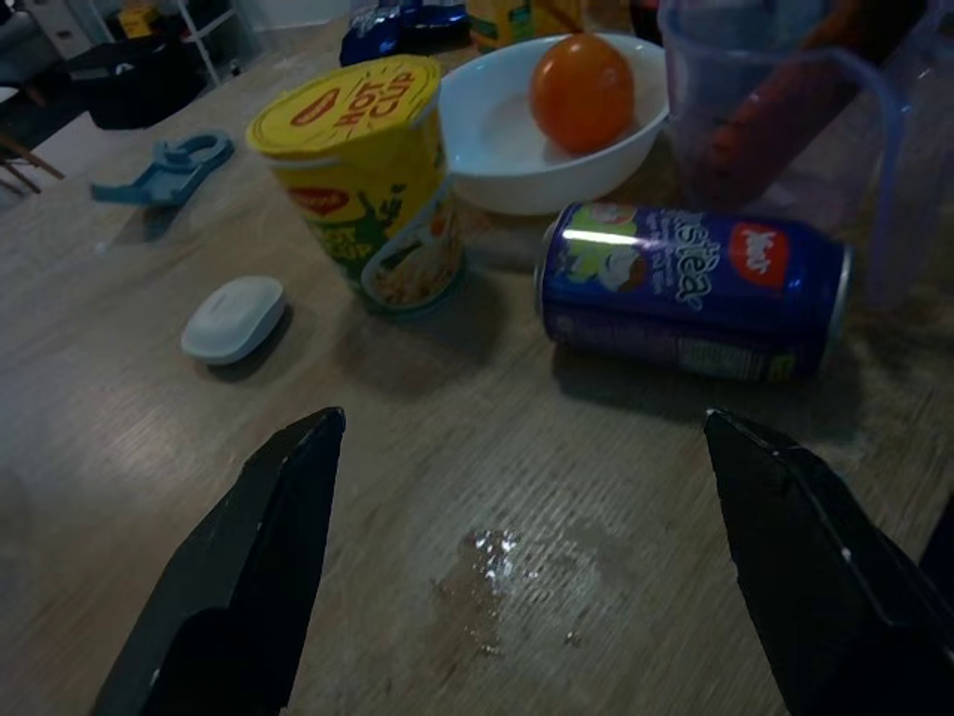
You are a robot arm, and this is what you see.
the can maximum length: 11.8 centimeters
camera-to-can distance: 22.9 centimeters
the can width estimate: 6.3 centimeters
